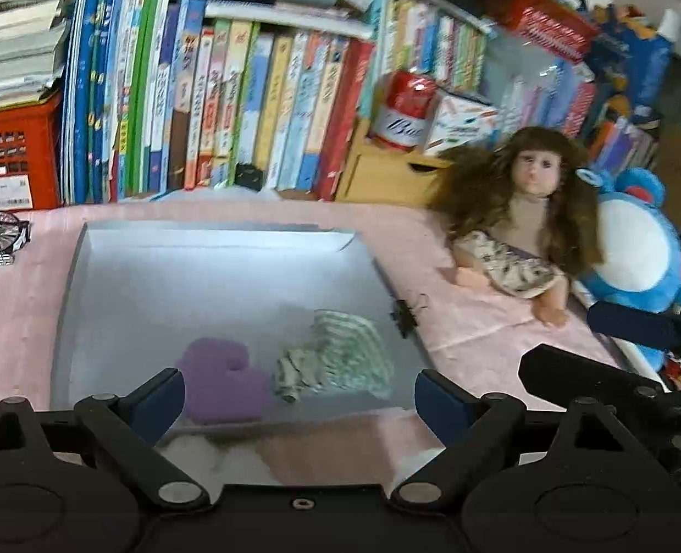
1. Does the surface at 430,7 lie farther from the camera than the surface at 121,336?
yes
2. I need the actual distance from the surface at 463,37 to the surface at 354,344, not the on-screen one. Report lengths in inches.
Around 20.1 in.
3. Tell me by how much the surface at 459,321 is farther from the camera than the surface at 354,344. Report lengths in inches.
Just about 6.3 in.
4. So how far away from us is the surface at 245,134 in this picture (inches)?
Roughly 19.8 in from the viewpoint.
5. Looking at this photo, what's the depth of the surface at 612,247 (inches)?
The camera is 18.9 in from the surface at 612,247.
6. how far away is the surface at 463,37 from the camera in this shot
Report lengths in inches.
That's 20.9 in.
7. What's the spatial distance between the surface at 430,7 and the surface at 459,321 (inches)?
I get 16.9 in.
